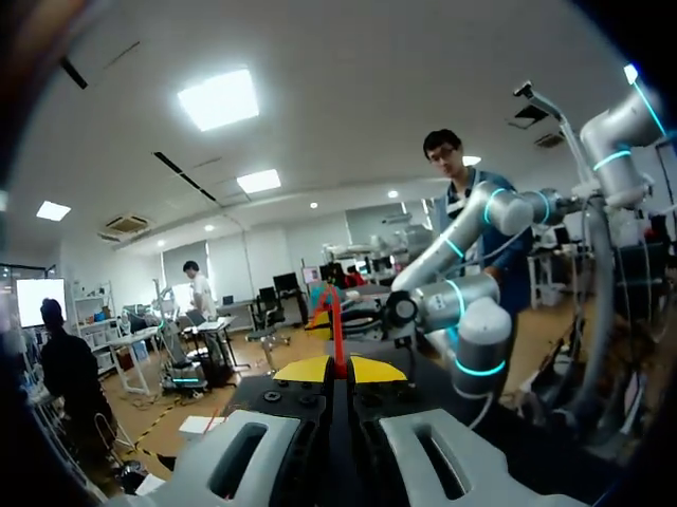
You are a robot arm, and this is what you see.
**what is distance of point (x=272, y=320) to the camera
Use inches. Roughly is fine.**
Roughly 87 inches

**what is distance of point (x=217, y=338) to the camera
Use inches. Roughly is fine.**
Roughly 102 inches

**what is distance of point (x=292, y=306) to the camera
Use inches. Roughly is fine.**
Roughly 186 inches

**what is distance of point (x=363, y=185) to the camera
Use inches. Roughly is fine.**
Roughly 159 inches

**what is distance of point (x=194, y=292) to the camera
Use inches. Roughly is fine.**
Roughly 97 inches

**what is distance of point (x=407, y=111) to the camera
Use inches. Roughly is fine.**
Roughly 77 inches

